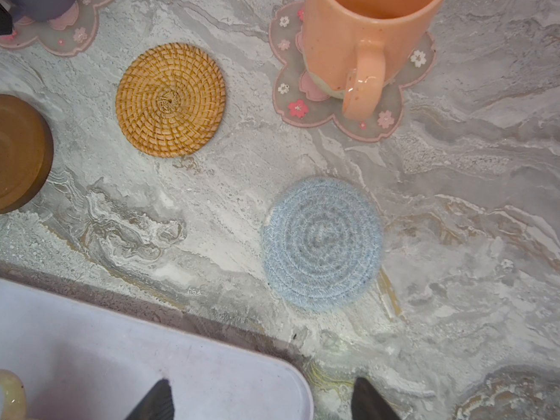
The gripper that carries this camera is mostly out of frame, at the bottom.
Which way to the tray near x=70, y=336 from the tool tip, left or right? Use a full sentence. Relative to the end effector, the tray near x=70, y=336 falls on the left.
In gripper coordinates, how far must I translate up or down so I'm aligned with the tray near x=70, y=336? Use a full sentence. The gripper's vertical error to the tray near x=70, y=336, expressed in its own frame, is 10.4cm down.
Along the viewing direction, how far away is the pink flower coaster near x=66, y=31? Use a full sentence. Relative to the camera, the pink flower coaster near x=66, y=31 sits at a depth of 29.5cm.
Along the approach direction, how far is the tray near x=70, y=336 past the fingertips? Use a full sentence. The gripper's remaining advance to be level with the tray near x=70, y=336 is 12.7cm.
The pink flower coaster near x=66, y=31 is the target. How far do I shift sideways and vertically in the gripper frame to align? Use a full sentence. The in-plane displacement from the gripper axis to the pink flower coaster near x=66, y=31 amounts to 20.0cm left and 12.9cm up.
